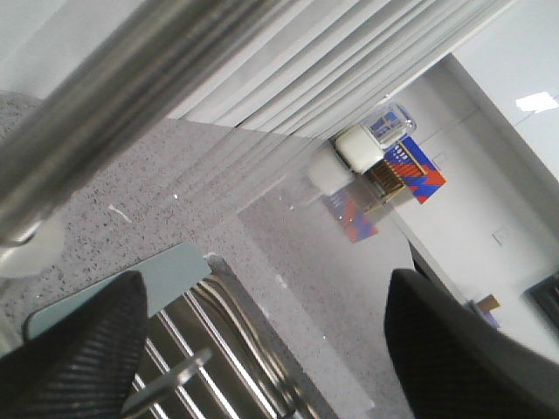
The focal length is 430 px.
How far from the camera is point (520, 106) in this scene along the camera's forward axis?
213.4 centimetres

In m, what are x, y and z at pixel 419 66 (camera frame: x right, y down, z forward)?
(0.604, -0.512, 1.710)

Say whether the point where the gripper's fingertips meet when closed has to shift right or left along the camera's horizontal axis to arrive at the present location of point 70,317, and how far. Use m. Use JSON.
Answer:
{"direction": "left", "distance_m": 0.041}

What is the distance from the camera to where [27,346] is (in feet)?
0.260

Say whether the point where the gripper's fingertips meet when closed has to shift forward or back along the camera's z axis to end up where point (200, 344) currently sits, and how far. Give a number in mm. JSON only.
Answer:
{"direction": "forward", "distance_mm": 213}

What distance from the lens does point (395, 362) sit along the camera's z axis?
0.374ft

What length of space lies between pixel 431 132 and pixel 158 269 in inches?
99.22

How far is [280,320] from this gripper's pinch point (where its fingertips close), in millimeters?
341

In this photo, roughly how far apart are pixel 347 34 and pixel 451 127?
209.3 centimetres

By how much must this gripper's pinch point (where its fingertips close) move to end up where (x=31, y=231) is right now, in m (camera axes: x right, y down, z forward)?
(-0.068, -0.020, 0.004)

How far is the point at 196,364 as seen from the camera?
314 mm

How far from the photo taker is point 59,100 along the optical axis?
0.106 meters

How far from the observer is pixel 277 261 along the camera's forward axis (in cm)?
53.9

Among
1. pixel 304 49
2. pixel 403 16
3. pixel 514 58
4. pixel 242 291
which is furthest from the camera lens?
pixel 514 58

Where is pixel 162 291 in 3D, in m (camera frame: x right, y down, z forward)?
(-0.077, 0.071, 0.316)

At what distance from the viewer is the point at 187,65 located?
0.105 metres

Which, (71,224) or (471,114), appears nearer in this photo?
(71,224)

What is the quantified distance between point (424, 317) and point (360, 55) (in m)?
0.845

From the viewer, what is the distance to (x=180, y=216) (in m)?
0.409

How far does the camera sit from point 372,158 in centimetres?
200.3

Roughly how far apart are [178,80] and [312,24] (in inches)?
19.25

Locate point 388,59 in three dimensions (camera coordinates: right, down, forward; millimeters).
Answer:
(309, -347, 1100)

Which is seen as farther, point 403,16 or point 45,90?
point 403,16

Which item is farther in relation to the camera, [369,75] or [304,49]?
[369,75]

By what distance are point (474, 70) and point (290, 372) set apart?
2177 mm

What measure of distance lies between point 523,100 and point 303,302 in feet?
6.882

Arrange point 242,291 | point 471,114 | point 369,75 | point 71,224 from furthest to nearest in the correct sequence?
point 471,114 > point 369,75 > point 242,291 > point 71,224
